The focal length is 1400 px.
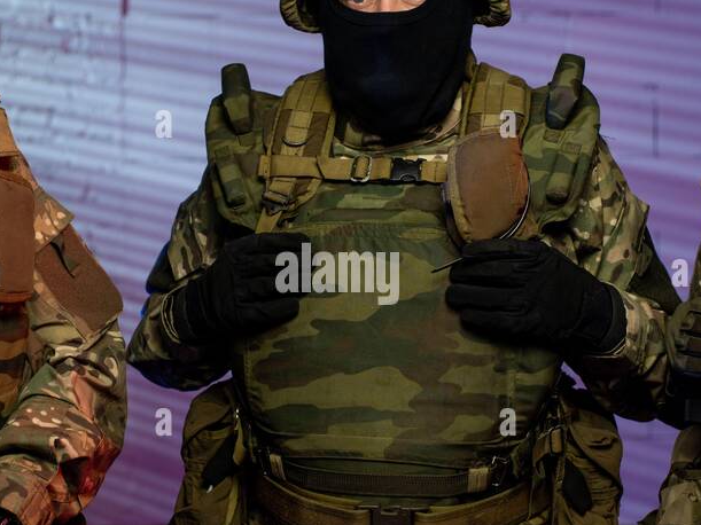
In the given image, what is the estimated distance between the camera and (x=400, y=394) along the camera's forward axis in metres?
2.43

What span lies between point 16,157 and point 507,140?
2.84ft

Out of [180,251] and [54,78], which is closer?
[180,251]

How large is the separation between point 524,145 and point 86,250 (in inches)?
32.7

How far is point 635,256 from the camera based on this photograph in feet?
8.60

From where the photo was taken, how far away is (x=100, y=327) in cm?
254

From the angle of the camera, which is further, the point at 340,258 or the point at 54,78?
the point at 54,78

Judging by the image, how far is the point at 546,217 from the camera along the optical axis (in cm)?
253

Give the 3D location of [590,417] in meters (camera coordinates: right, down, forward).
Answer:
(0.45, 0.29, 2.62)

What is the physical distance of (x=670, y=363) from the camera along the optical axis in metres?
2.60

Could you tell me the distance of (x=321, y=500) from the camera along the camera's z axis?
244 centimetres

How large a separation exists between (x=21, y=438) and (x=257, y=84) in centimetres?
303

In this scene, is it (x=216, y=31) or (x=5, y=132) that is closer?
(x=5, y=132)

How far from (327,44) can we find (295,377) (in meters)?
0.61

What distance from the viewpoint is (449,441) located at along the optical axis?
2.43m

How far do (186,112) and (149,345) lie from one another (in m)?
2.60

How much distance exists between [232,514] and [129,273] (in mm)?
2729

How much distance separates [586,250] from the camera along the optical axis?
2.60 m

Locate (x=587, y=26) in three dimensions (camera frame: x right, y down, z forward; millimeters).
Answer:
(815, -808, 4871)

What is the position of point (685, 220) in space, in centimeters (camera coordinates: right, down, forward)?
(118, -15, 496)

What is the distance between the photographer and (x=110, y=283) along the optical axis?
8.60ft
